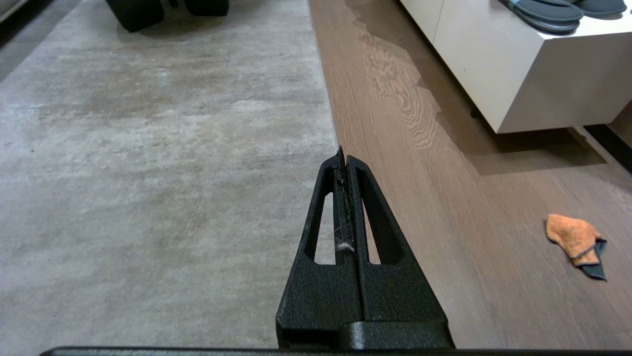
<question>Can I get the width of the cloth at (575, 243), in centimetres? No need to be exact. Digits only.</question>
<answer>10</answer>
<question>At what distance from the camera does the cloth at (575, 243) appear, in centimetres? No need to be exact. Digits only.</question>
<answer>79</answer>
